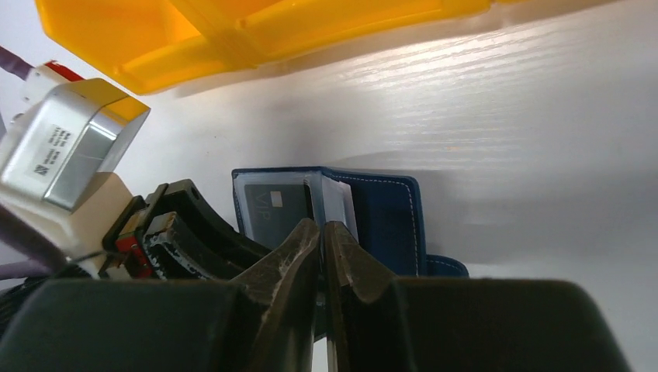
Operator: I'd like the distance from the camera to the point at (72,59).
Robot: Approx. 13.7 in
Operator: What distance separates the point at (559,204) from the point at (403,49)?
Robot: Approx. 4.1 in
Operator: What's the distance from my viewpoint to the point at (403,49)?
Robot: Approx. 6.7 in
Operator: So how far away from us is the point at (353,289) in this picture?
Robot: Approx. 2.7 in
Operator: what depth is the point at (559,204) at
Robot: Approx. 6.0 in
